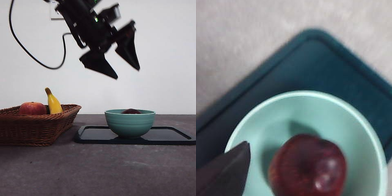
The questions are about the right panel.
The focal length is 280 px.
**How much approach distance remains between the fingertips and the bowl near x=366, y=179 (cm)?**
Approx. 8.1 cm.

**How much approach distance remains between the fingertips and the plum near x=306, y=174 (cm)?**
Approx. 6.3 cm.

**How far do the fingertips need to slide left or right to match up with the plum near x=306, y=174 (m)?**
Best guess: 0.017 m left.

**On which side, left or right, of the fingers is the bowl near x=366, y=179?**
That's right.

